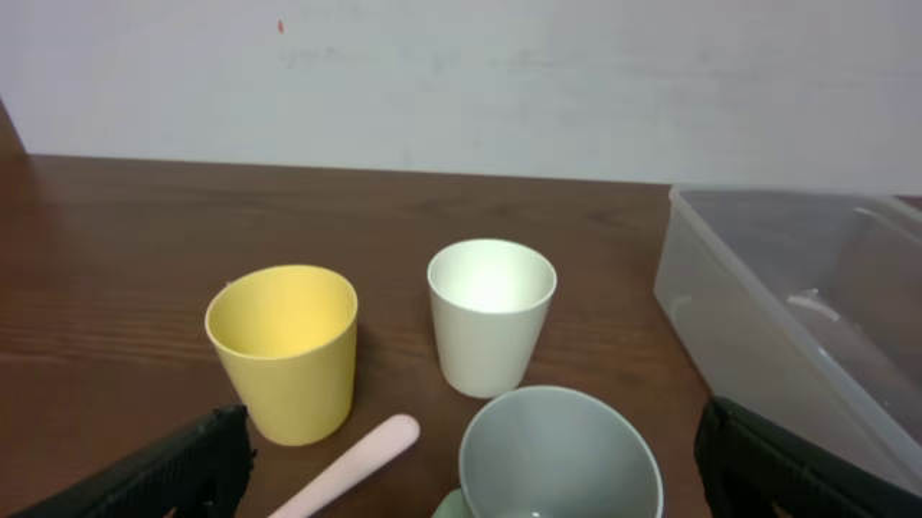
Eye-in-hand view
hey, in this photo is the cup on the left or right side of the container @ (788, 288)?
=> Left
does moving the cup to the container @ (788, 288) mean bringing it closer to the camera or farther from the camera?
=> Farther
